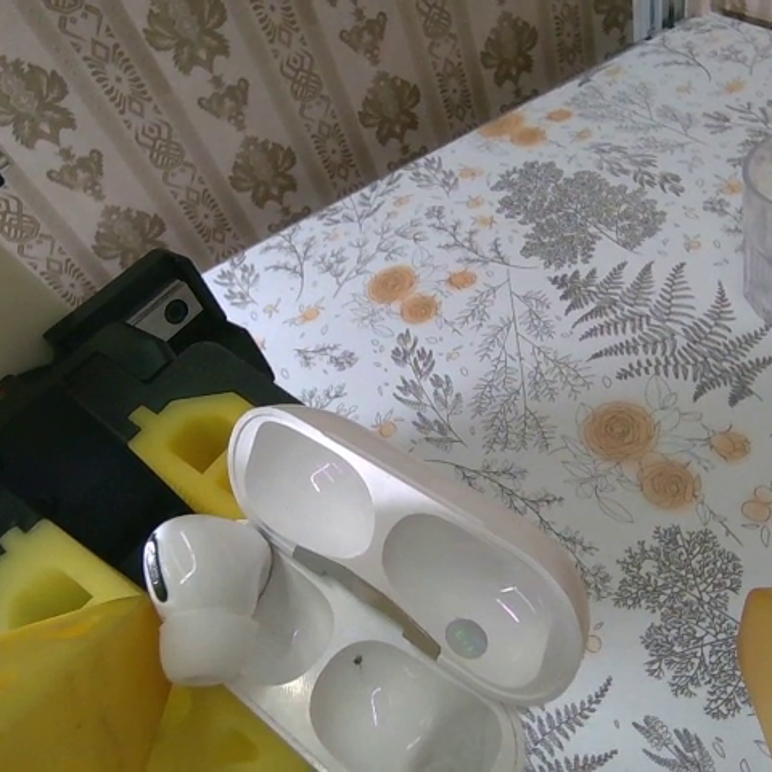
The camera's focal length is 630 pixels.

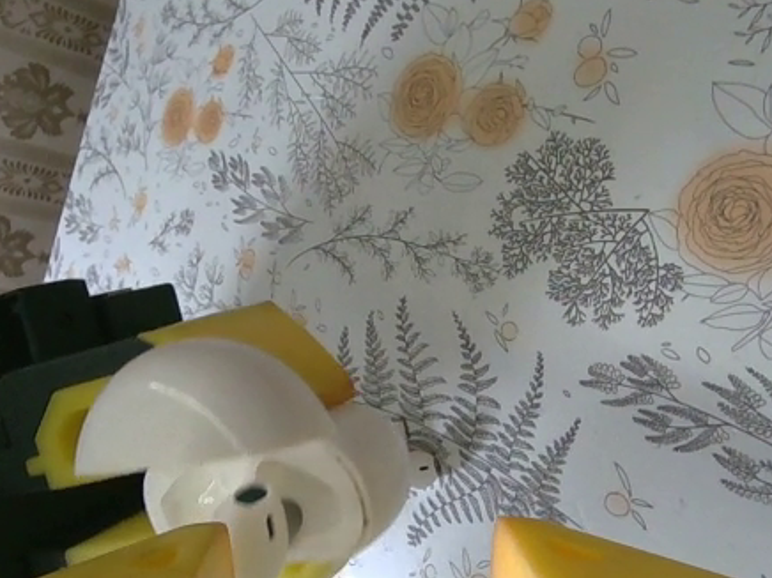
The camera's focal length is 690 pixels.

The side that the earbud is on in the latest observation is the left.
